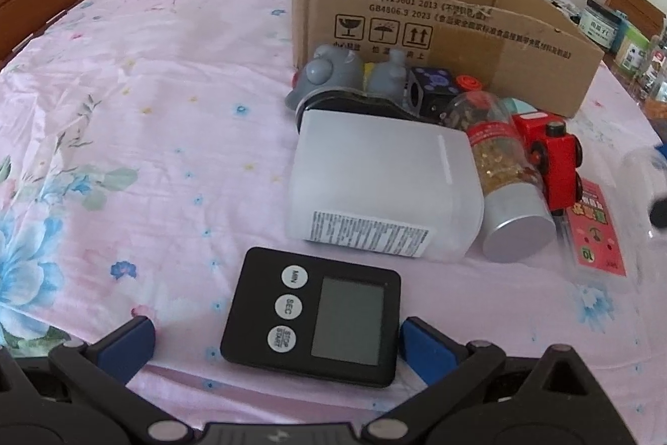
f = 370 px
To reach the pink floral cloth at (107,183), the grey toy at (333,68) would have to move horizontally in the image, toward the left.
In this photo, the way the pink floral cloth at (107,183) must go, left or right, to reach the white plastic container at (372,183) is right.
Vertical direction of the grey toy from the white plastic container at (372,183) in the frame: up
